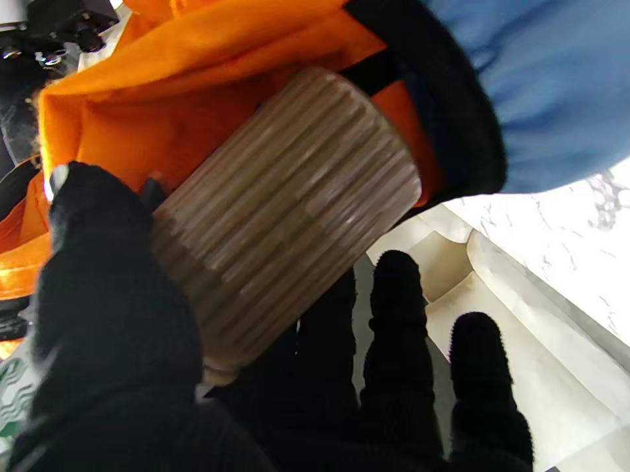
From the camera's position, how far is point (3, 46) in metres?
0.245

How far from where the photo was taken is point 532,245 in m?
0.390

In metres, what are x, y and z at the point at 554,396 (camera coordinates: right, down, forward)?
(0.364, 0.245, 0.537)

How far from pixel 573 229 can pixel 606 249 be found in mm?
28

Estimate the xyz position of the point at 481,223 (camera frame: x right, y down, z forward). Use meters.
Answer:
(0.217, -0.016, 0.472)

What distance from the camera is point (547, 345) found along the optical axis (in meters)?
0.566

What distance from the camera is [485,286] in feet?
2.186

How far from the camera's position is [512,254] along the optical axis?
1.486 ft

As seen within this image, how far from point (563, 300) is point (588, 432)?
0.626 ft

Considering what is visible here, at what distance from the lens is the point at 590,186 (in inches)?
9.92

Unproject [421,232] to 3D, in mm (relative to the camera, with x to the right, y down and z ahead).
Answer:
(230, -7, 780)

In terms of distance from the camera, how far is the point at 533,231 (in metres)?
0.367

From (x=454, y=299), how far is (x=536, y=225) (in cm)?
35.4

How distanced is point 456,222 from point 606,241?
1.490ft

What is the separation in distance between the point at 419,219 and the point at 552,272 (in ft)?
1.354

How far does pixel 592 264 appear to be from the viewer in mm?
314

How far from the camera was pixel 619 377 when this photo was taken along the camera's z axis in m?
0.497
